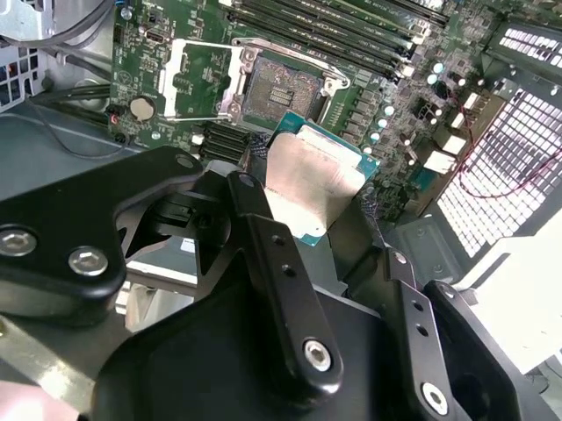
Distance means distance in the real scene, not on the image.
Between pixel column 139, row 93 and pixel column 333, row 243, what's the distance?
Somewhere around 242 millimeters.

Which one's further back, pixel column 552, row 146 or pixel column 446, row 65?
The farther one is pixel column 446, row 65.

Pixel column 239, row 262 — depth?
Approximately 87 millimeters.

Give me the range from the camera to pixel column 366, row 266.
That's 121 millimeters.

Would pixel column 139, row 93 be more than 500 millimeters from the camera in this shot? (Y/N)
N

